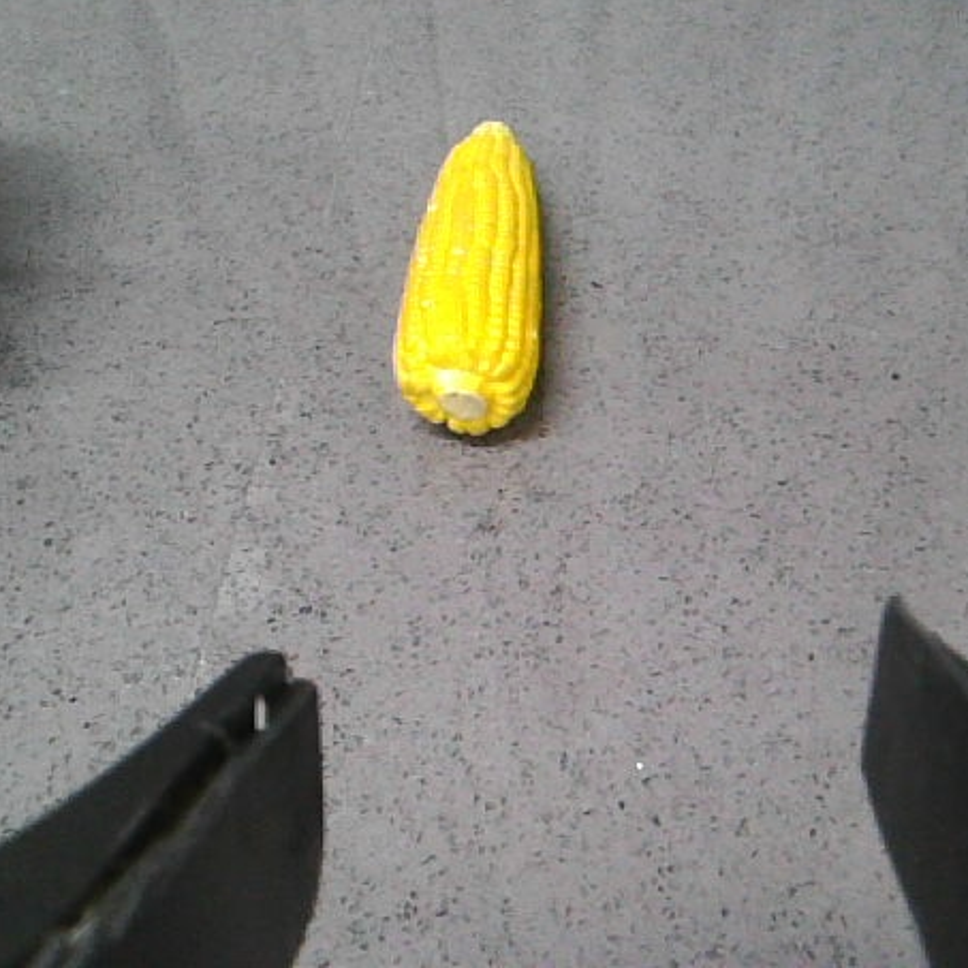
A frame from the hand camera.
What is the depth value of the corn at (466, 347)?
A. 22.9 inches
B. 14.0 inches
B
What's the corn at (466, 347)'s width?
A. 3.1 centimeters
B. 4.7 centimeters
B
